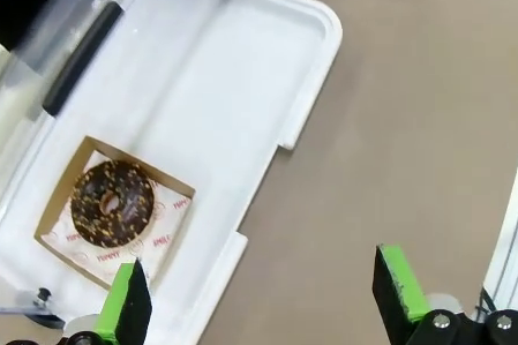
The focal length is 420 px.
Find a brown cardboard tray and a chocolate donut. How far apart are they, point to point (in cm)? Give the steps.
Brown cardboard tray: pixel (61, 194), depth ≈ 42.3 cm
Chocolate donut: pixel (113, 194), depth ≈ 41.3 cm
Difference in the image plane ≈ 6.5 cm
Depth difference = 42.3 - 41.3 = 1.0 cm
Straight-line distance = sqrt(difference in the image plane^2 + depth difference^2) = sqrt(6.5^2 + 1.0^2) = 6.6 cm
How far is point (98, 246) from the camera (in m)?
0.397
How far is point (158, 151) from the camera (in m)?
0.452
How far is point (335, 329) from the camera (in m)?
0.381
